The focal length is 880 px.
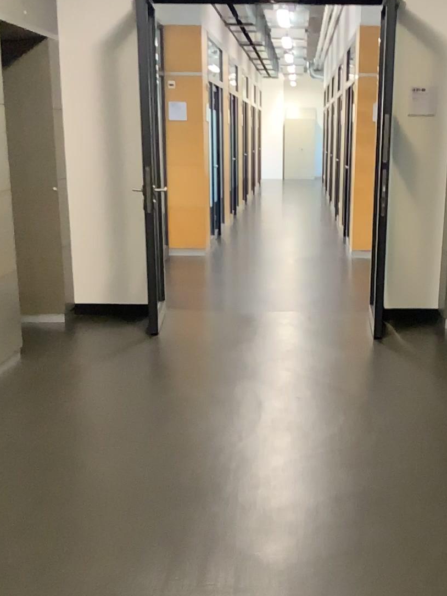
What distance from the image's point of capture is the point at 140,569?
9.67ft

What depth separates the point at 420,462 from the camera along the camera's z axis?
3.90 metres

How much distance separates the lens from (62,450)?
4120 mm

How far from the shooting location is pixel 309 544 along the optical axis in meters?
3.11

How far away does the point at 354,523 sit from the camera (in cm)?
328

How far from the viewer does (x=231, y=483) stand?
3.70 m

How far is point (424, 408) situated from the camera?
465 centimetres

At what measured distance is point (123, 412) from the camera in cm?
463
